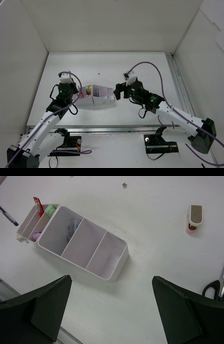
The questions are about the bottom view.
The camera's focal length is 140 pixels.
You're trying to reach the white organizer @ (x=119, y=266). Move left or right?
right
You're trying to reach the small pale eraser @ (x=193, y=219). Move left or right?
right
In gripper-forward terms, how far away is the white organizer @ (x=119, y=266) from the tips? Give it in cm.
11.4 cm
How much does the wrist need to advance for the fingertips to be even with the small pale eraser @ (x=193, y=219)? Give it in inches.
7.6 in
